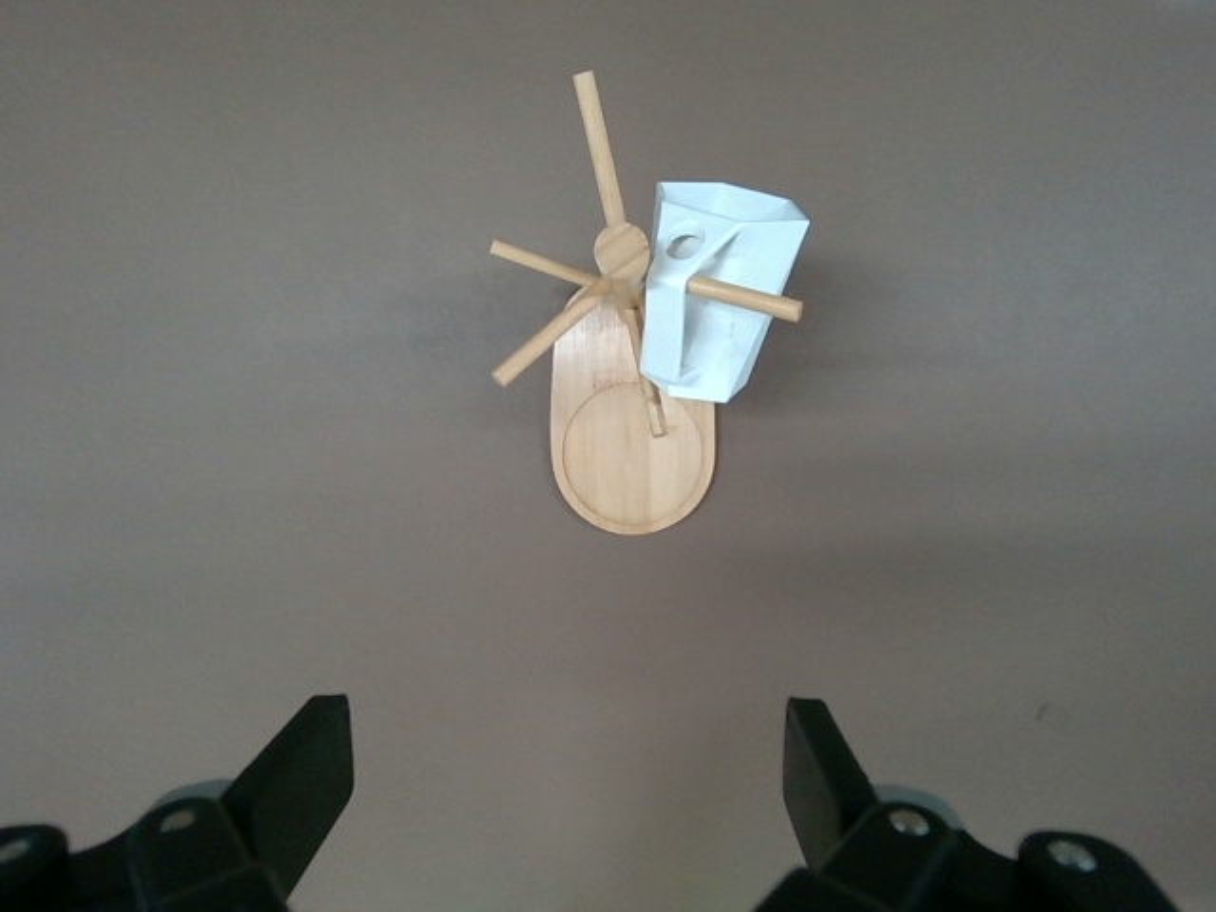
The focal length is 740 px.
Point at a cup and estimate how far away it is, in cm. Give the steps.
Location: (717, 314)
Endpoints: (644, 286), (784, 298)
Size in the image = sqrt((784 - 644)**2 + (298 - 286)**2) = 141 px
Actual size ~ 6.6 cm
Distance = focal length * actual size / size in the image = 740 * 6.6 / 141 = 34.6 cm
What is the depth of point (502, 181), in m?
0.611
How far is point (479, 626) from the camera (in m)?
0.651
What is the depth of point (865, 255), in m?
0.607
